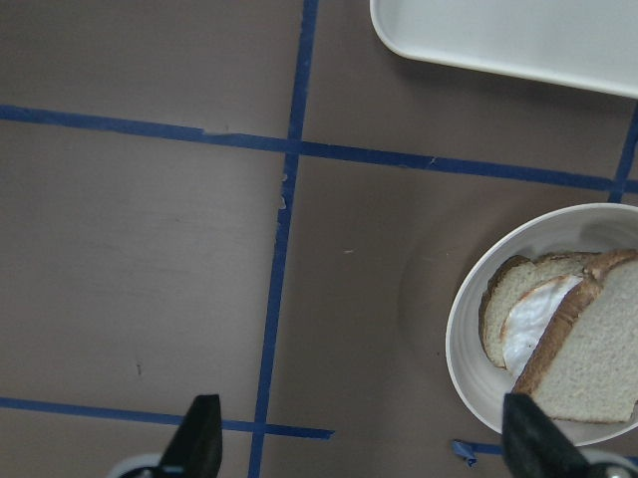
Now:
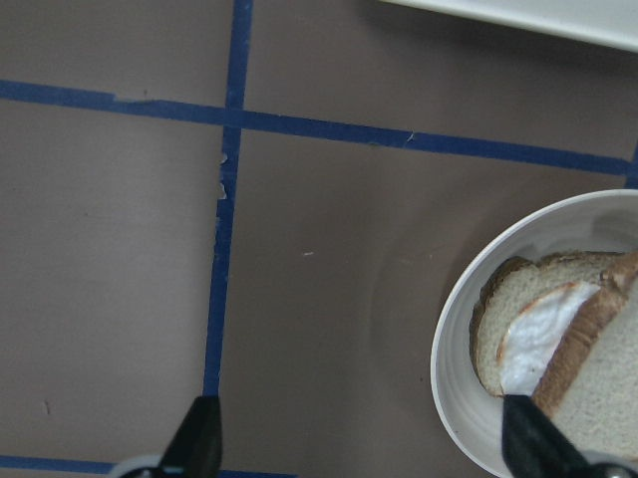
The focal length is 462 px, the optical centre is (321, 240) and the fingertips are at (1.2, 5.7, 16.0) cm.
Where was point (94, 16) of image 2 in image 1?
[191, 72]
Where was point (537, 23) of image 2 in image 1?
[533, 74]
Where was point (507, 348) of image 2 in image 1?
[509, 327]
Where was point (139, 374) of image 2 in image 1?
[212, 344]
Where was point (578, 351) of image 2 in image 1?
[563, 328]
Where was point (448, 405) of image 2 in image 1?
[460, 374]
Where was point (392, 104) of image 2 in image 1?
[418, 135]
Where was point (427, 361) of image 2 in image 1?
[442, 339]
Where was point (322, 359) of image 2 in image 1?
[358, 336]
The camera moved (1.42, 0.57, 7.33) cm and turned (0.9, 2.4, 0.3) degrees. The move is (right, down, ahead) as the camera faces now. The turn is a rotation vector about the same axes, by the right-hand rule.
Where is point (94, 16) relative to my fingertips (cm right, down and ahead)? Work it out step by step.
In image 1: (191, 72)
Lens distortion: small
With the camera's turn undone = (191, 72) rotated by (-0.9, -2.4, -0.3) degrees = (170, 79)
Disparity in x = 170 - 94 = 76 px
Pixels from centre = 170 - 321 = -151 px
Depth = (focal length * move right - pixels from centre * move ahead) / disparity = (462 * 1.42 - (-151) * 7.33) / 76 = (656.04 - (-1106.83)) / 76 = 1762.87 / 76 = 23.2 cm
Right of the camera = (x - centre x) * depth / focal length = (94 - 321) * 23.2 / 462 = -11.4 cm
Down from the camera = (y - centre y) * depth / focal length = (16 - 240) * 23.2 / 462 = -11.2 cm
From the fingertips = (right, down, depth) - fingertips = (-11.4, -11.2, 23.2) - (1.2, 5.7, 16.0) = (-12.6, -16.9, 7.2) cm
Between the fingers? no
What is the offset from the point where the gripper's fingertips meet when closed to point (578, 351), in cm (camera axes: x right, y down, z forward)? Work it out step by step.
In image 1: (563, 328)
Lens distortion: small
With the camera's turn undone = (563, 328) rotated by (-0.9, -2.4, -0.3) degrees = (540, 332)
Disparity in x = 540 - 578 = -38 px
Pixels from centre = 540 - 321 = 219 px
Depth = (focal length * move right - pixels from centre * move ahead) / disparity = (462 * 1.42 - 219 * 7.33) / (-38) = (656.04 - 1605.27) / (-38) = -949.23 / (-38) = 25.0 cm
Right of the camera = (x - centre x) * depth / focal length = (578 - 321) * 25.0 / 462 = 13.9 cm
Down from the camera = (y - centre y) * depth / focal length = (351 - 240) * 25.0 / 462 = 6.0 cm
From the fingertips = (right, down, depth) - fingertips = (13.9, 6.0, 25.0) - (1.2, 5.7, 16.0) = (12.7, 0.3, 9.0) cm
Between the fingers? no
